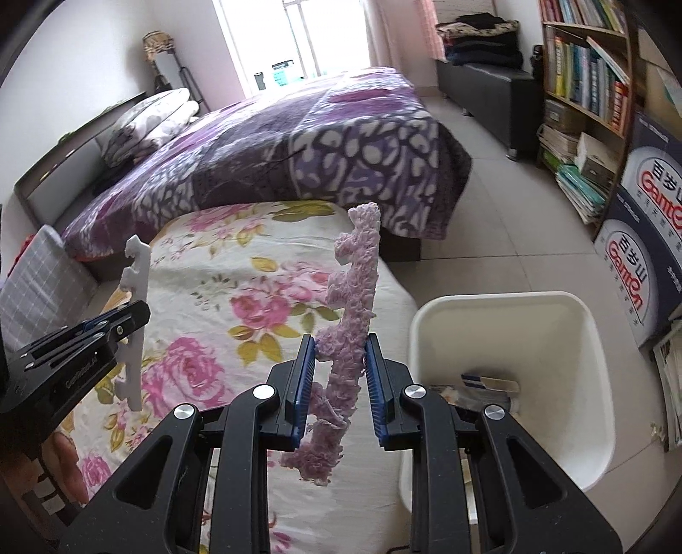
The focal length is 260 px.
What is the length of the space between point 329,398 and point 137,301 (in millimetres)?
154

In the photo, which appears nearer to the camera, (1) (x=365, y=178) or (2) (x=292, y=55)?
(1) (x=365, y=178)

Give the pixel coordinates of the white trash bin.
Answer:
[588, 341]

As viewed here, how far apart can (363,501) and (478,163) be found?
3.769 ft

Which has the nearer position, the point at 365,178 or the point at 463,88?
the point at 365,178

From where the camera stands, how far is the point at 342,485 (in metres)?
0.17

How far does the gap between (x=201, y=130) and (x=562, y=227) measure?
1583mm

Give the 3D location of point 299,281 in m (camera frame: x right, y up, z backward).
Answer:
(-0.053, -0.004, -0.325)

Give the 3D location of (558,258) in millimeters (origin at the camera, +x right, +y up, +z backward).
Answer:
(605, 55, -546)

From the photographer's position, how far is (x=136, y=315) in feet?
0.47

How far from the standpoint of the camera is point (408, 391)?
0.251ft

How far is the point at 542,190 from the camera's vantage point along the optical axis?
0.74 meters

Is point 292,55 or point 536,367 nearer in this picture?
point 536,367

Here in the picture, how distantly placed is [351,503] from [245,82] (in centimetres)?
293.8

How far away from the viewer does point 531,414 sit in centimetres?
29.8

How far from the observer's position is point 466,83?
1.07 metres

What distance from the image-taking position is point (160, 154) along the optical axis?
1038 mm

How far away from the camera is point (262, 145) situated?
18.69 inches

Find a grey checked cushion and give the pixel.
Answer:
[39, 290]
